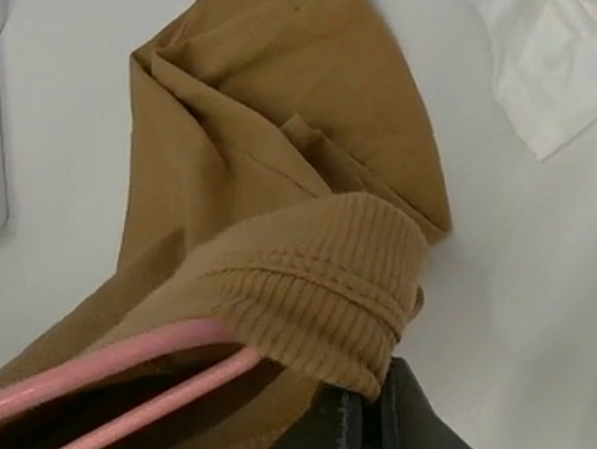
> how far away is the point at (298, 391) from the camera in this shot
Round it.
roughly 5 inches
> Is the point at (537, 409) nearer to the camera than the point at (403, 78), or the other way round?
the point at (537, 409)
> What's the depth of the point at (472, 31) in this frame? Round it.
roughly 14 inches
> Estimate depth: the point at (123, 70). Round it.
roughly 19 inches
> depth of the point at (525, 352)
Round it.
roughly 12 inches
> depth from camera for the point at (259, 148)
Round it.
roughly 15 inches
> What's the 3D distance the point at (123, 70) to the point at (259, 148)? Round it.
roughly 6 inches
